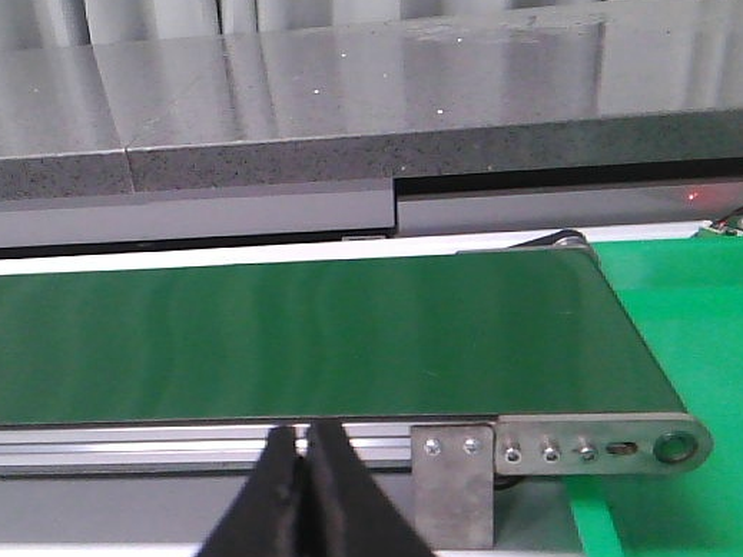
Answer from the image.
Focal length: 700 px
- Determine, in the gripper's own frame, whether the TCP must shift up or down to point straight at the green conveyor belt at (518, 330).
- down
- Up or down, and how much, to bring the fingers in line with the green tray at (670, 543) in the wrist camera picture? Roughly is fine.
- 14 centimetres down
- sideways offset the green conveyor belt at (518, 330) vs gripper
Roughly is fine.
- 10 centimetres right
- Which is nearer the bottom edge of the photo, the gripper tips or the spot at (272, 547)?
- the spot at (272, 547)
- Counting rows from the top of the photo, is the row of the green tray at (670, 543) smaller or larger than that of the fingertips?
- larger
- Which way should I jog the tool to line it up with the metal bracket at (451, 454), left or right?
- right
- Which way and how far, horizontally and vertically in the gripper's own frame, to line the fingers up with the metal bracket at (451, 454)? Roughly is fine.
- 6 centimetres right; 10 centimetres down
